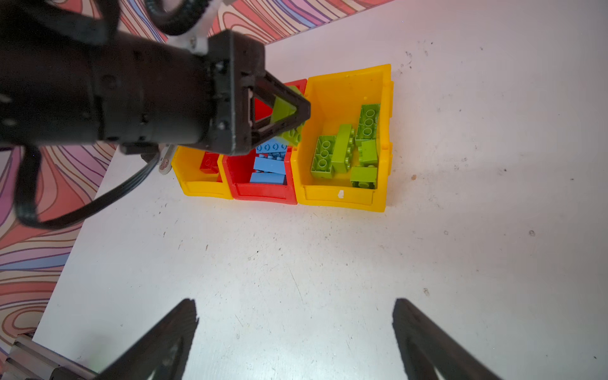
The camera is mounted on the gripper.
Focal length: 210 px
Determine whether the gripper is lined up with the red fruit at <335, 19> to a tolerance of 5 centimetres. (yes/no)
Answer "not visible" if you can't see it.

not visible

